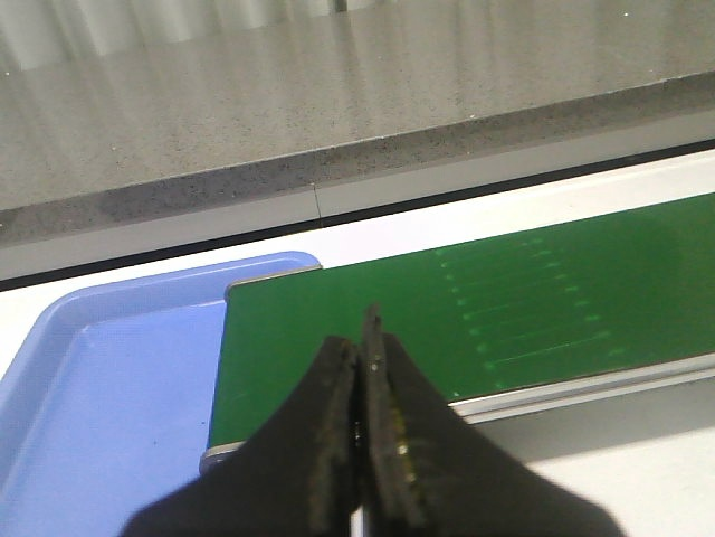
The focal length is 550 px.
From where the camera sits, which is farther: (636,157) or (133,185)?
(636,157)

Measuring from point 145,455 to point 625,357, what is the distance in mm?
330

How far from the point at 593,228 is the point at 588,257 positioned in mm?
38

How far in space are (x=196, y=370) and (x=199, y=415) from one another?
49mm

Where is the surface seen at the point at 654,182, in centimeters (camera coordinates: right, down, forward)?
(31.7, -6.5, 59.1)

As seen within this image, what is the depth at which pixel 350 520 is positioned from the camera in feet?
0.26

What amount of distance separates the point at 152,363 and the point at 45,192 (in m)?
0.24

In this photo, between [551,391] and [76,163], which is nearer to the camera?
[551,391]

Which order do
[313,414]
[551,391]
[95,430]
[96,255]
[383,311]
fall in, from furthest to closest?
[96,255] → [95,430] → [383,311] → [551,391] → [313,414]

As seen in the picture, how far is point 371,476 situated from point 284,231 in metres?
0.55

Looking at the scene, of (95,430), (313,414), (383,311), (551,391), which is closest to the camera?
(313,414)

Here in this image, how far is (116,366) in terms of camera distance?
48.1cm

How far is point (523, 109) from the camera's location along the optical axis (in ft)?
1.87

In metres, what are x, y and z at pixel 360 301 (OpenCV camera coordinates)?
(0.001, 0.042, 0.400)

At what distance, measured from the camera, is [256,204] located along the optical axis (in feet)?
1.96

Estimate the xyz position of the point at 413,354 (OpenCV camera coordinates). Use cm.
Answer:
(3.5, 7.0, 34.8)

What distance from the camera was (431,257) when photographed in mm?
428

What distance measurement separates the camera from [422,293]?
0.40 metres

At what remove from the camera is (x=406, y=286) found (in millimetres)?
404

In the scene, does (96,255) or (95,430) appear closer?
(95,430)

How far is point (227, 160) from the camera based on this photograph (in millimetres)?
579

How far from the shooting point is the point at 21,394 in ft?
1.45

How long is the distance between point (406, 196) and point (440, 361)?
30.1 centimetres
